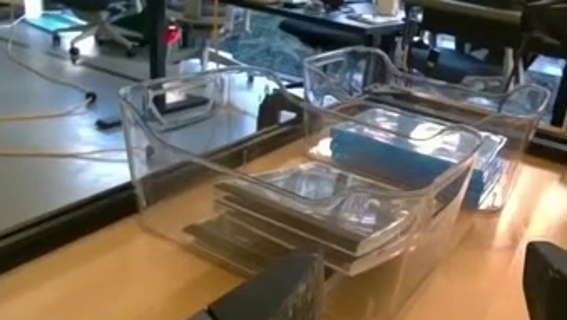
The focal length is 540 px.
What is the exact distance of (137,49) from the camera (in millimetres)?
4048

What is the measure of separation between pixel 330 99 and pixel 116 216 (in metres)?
0.325

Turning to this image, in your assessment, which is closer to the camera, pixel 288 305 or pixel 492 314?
pixel 288 305

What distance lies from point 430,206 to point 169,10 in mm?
3053

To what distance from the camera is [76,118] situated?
2.961 m

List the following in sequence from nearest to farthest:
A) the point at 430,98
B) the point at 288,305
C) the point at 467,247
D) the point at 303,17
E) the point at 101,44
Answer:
the point at 288,305 → the point at 467,247 → the point at 430,98 → the point at 303,17 → the point at 101,44

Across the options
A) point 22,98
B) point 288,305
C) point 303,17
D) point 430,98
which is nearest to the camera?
point 288,305

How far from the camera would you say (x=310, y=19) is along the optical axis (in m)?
2.030

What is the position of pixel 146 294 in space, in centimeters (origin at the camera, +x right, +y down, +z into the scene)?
(-8.8, 8.8, 37.0)

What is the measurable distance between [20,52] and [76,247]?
153.85 inches

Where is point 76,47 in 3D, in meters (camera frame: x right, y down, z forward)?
(-1.399, -0.768, 3.976)

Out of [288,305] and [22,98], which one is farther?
[22,98]

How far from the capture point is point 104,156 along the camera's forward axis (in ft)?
8.436

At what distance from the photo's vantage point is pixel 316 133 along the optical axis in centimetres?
65.2

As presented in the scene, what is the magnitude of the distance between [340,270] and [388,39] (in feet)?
6.186

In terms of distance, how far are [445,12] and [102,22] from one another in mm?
3432

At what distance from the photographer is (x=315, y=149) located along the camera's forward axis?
62.7 cm

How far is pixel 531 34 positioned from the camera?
0.580 metres

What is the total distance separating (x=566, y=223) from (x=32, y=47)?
13.646ft

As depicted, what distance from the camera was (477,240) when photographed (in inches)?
18.76

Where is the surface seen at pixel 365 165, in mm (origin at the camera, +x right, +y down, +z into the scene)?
(90, 6, 580)

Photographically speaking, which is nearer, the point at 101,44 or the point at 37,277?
the point at 37,277

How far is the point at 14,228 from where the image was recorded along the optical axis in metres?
0.399
